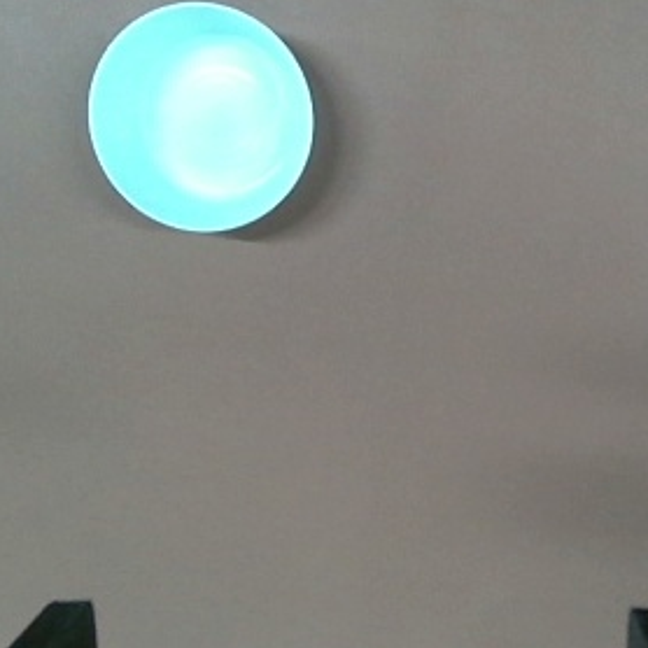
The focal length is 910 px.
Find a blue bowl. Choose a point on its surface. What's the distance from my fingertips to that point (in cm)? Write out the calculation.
Where the fingertips would meet: pixel (370, 628), depth ≈ 16.4 cm
Blue bowl: pixel (203, 117), depth ≈ 51.2 cm
Ahead = object depth - fingertip depth = 51.2 - 16.4 = 34.8 cm
Right of the fingertips ≈ -11.8 cm
Down from the fingertips ≈ -16.3 cm
Straight-line distance = √(ahead² + right² + down²) = √(34.8² + (-11.8)² + (-16.3)²) = 40.2 cm
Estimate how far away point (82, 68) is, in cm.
51.4
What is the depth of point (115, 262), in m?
0.54
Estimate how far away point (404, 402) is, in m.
0.55
